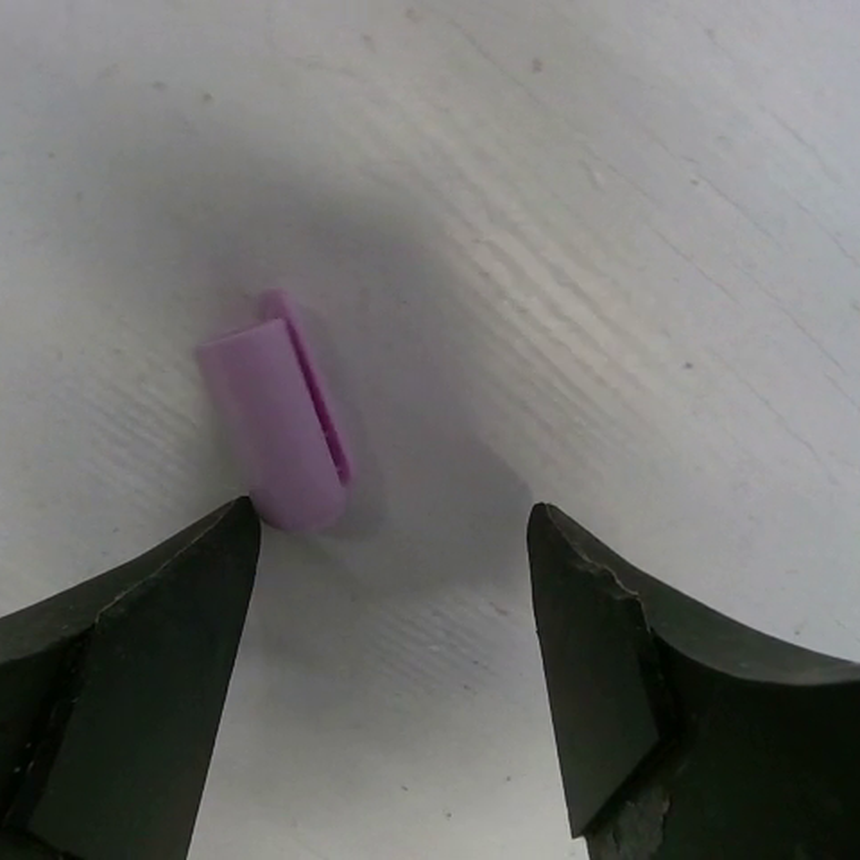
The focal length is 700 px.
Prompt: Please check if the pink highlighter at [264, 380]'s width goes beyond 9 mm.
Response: yes

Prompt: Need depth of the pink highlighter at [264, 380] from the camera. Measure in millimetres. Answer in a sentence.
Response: Relative to the camera, the pink highlighter at [264, 380] sits at a depth of 137 mm.

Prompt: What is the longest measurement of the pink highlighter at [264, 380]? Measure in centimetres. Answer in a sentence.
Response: The longest measurement of the pink highlighter at [264, 380] is around 4.4 cm.

